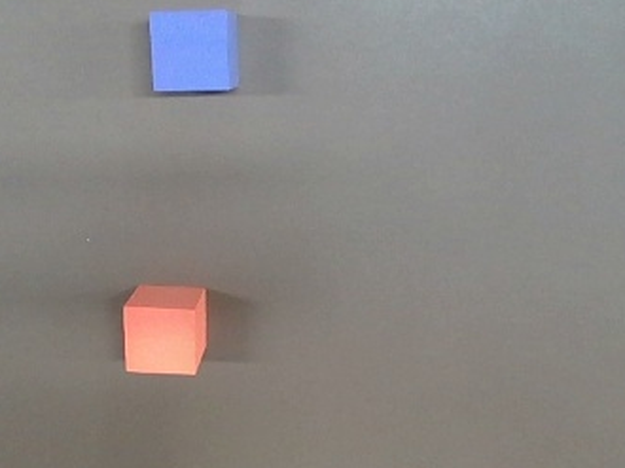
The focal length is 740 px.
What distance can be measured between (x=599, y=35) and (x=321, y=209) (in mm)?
267

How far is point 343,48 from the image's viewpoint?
0.61 m

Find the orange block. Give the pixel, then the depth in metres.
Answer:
(167, 330), 0.619 metres

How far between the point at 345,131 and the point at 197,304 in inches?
7.67

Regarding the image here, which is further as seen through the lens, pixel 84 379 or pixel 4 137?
pixel 84 379

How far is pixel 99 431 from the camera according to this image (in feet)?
2.33

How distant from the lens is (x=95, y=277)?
2.198 ft

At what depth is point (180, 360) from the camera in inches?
24.63

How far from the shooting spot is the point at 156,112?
63.0cm

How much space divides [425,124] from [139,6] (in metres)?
0.26

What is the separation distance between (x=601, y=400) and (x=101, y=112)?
52.1 centimetres

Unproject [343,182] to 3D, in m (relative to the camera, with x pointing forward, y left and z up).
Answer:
(0.640, -0.026, 0.044)

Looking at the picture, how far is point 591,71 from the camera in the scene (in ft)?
2.00

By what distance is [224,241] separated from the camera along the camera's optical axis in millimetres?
657

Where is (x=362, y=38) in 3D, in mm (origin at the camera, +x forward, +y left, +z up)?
(609, -40, 160)

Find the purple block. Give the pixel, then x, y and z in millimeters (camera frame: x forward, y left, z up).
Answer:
[192, 50], at (557, 92, 140)

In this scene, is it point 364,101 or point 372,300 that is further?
point 372,300

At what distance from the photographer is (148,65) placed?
619 mm
